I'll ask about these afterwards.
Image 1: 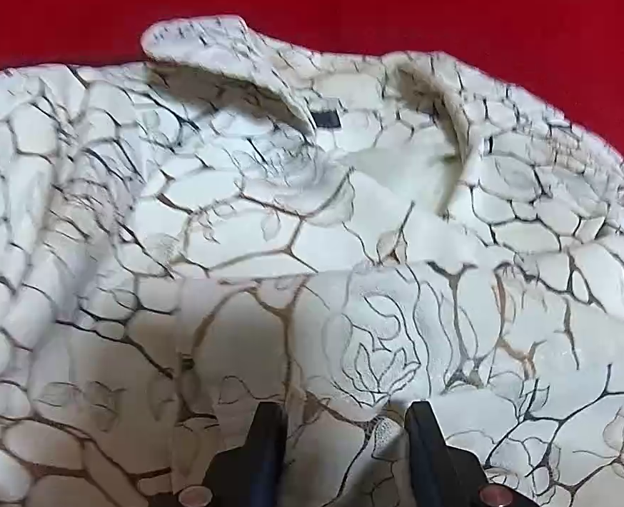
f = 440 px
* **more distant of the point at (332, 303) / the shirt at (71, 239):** The shirt at (71, 239).
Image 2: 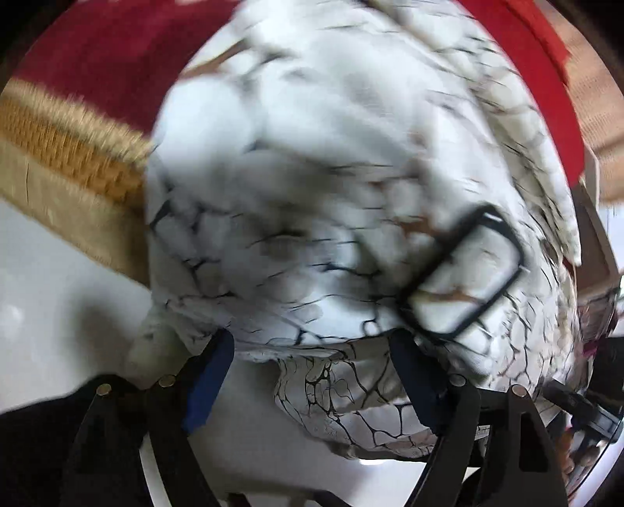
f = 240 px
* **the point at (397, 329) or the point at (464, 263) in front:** The point at (464, 263).
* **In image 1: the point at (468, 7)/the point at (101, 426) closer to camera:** The point at (101, 426).
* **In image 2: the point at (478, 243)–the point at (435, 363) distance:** 5cm.
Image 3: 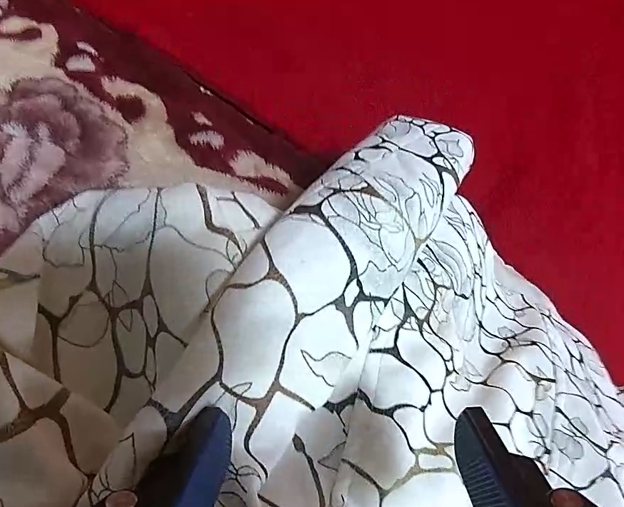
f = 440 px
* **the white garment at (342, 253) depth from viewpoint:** 14cm.
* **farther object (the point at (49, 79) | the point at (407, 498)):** The point at (49, 79).
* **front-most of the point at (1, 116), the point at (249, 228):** The point at (249, 228).
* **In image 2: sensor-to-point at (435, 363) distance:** 8cm.
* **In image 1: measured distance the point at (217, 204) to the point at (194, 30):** 12cm.
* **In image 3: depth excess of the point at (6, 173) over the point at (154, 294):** 3cm.
